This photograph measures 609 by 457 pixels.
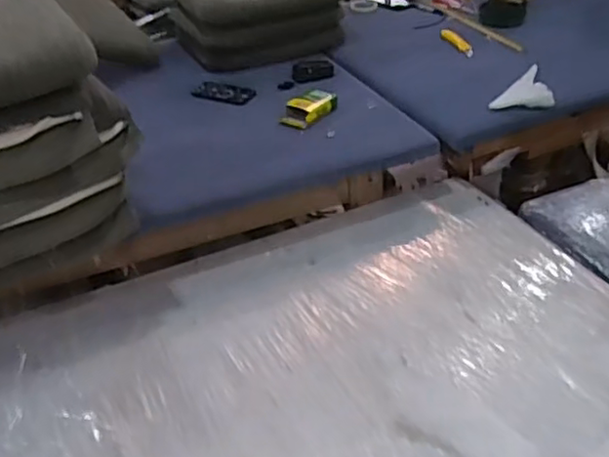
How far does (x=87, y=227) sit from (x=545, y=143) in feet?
3.67

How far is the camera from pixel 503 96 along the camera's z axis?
154.3 cm

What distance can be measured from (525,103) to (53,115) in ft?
3.42

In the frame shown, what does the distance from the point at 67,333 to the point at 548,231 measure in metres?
0.98

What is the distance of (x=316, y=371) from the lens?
107.7cm

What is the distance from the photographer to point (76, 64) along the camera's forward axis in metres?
1.01

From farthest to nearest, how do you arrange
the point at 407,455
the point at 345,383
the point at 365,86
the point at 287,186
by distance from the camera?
1. the point at 365,86
2. the point at 287,186
3. the point at 345,383
4. the point at 407,455

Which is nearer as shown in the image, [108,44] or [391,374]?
[391,374]

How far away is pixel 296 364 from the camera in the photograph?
1.09 meters

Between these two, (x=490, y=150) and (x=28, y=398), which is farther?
(x=490, y=150)

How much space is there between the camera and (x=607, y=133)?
2671 millimetres

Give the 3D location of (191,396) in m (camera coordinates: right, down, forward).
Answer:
(-0.183, 0.273, 1.050)

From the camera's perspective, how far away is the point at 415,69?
1.74 meters

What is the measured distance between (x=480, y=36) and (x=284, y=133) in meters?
0.75

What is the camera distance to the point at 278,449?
970 millimetres

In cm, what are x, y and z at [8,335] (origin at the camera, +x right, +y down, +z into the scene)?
(-55.5, 20.0, 121.3)

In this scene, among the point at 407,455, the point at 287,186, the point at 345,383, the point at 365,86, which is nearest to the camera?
the point at 407,455

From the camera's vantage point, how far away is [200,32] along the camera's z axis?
1.73m

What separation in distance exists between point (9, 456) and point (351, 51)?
133.7 centimetres

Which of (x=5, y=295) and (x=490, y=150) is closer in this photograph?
(x=5, y=295)

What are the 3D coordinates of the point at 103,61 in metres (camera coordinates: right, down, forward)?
(-0.572, -0.477, 1.846)

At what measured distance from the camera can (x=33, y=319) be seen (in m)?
1.24

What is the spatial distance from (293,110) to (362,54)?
418mm
